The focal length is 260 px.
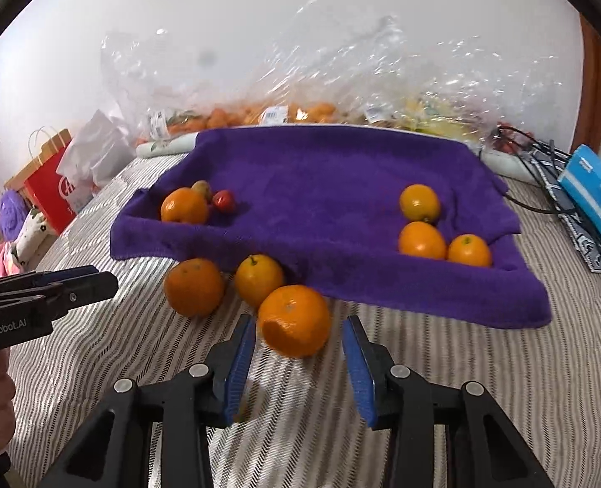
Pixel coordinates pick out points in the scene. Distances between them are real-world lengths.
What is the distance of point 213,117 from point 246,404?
1.510 feet

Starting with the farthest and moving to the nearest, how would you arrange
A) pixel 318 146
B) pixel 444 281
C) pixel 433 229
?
pixel 318 146 → pixel 433 229 → pixel 444 281

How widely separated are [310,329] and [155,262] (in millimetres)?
168

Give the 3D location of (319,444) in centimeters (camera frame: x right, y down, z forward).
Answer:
(1.0, 10.1, 10.1)

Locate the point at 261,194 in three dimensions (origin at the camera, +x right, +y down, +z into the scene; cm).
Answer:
(-4.0, -5.1, 25.8)

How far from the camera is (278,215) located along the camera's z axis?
0.750ft

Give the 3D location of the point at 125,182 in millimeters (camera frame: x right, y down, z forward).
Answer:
(-308, -113, 368)

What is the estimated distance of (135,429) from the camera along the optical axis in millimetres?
48

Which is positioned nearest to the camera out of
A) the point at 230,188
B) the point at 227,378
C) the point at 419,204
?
the point at 227,378

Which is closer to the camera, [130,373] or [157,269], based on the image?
[130,373]

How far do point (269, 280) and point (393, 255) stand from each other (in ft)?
0.242

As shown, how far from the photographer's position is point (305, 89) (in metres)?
0.365

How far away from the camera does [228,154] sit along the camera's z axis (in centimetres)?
32.0

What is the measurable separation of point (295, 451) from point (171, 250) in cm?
17.5

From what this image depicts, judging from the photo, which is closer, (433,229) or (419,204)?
(433,229)

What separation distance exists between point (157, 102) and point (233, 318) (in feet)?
1.329

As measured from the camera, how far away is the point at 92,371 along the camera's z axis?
0.432 feet

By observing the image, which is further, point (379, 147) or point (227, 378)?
point (379, 147)

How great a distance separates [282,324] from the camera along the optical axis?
12.5cm

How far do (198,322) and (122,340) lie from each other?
0.229ft

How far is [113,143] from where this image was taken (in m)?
0.454

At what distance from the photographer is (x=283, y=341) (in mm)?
125

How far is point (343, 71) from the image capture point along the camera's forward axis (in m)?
0.336
